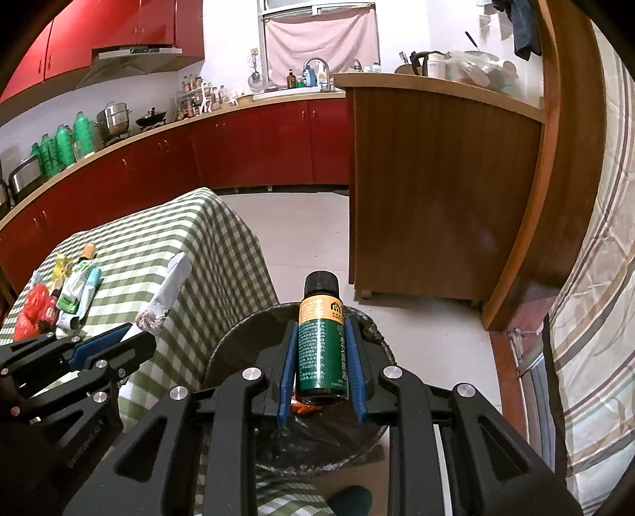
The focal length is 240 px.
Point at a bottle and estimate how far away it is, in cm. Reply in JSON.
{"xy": [322, 377], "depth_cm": 9.1}
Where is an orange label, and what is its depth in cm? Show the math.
Pixel: (316, 307)
Opposite edges: (299, 309), (342, 309)
Apparent size = 342 - 299 = 43 px
Real size ≈ 2.1 cm
Depth = focal length * real size / apparent size = 240 * 2.1 / 43 = 11.7 cm
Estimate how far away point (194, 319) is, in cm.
26.2
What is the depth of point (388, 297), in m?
0.940
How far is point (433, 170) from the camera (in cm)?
55.6
